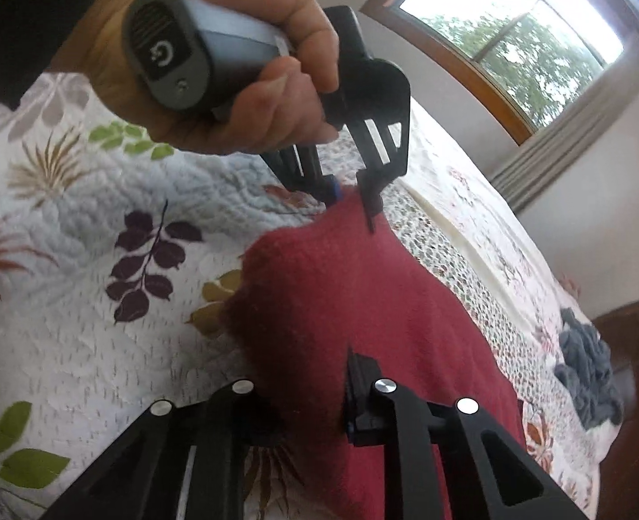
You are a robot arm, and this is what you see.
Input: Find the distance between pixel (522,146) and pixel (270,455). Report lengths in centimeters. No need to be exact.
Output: 187 centimeters
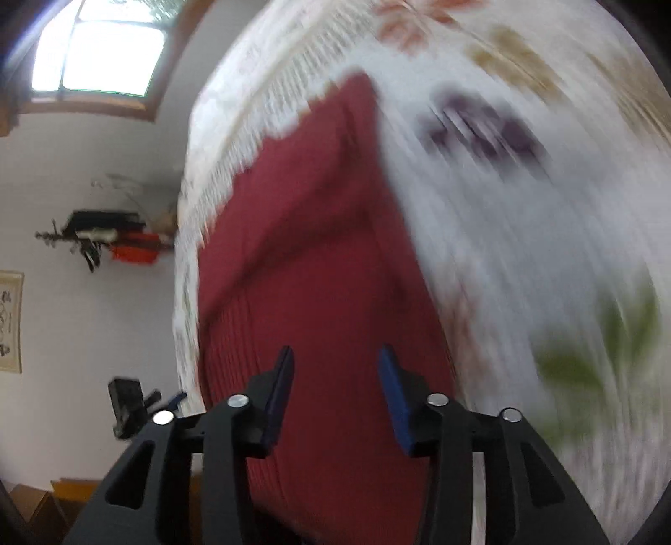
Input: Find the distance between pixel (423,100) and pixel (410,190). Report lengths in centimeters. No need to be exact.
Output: 7 centimeters
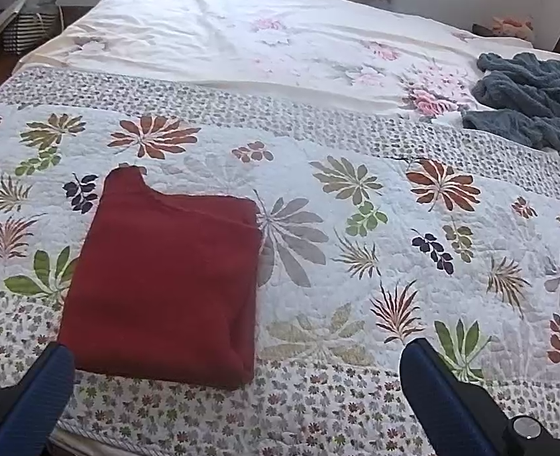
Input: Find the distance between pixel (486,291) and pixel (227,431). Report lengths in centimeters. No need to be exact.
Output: 47 centimeters
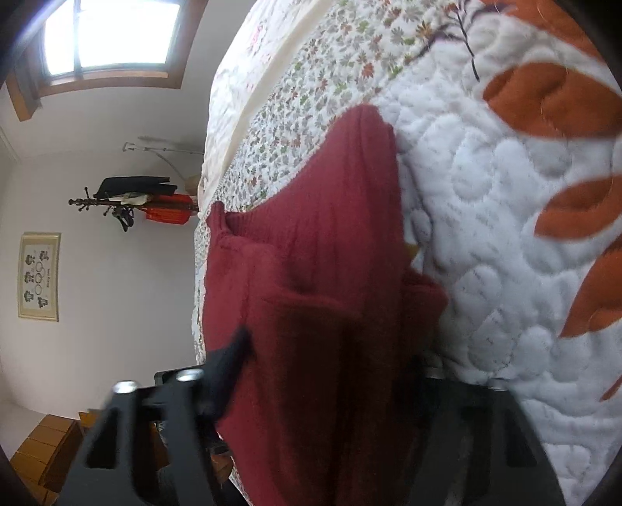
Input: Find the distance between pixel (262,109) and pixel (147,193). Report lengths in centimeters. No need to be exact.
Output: 198 centimeters
